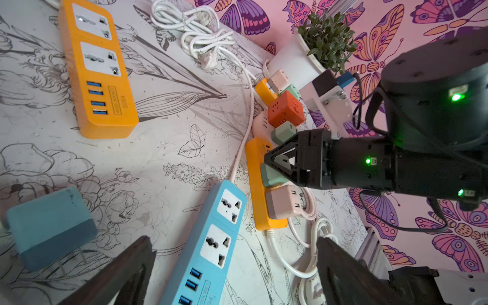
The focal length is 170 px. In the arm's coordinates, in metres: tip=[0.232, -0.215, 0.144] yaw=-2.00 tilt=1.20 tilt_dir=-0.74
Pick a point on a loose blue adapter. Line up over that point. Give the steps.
Loose blue adapter: at (50, 227)
Where the gripper would land: (157, 262)
Error right in the image ≈ -0.092 m
Error up in the image ≈ 0.015 m
Image right, in the arm's axes = (cos(yaw), sin(yaw)) = (cos(-2.00), sin(-2.00)) = (-0.416, -0.909)
Image up, in the arm's axes = (-sin(yaw), cos(yaw)) = (0.909, -0.416)
Move = error right · image right + error up · image up = -0.092 · (-0.416, -0.909) + 0.015 · (0.909, -0.416) = (0.052, 0.077) m
Target = tip + move = (0.232, -0.215) + (0.052, 0.077) = (0.284, -0.138) m
Length of the move = √(0.052² + 0.077²) = 0.093 m
Lined up to begin with (within 0.02 m)? 0.093 ≥ 0.02, so no
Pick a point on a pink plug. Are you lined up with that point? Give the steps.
Pink plug: at (282, 202)
Where the gripper would land: (157, 262)
Error right in the image ≈ 0.145 m
Error up in the image ≈ 0.074 m
Image right, in the arm's axes = (cos(yaw), sin(yaw)) = (cos(-2.00), sin(-2.00)) = (-0.416, -0.909)
Image up, in the arm's axes = (-sin(yaw), cos(yaw)) = (0.909, -0.416)
Move = error right · image right + error up · image up = 0.145 · (-0.416, -0.909) + 0.074 · (0.909, -0.416) = (0.007, -0.163) m
Target = tip + move = (0.232, -0.215) + (0.007, -0.163) = (0.239, -0.378) m
Length of the move = √(0.007² + (-0.163)²) = 0.163 m
Lined up (within 0.02 m)? 0.163 ≥ 0.02, so no
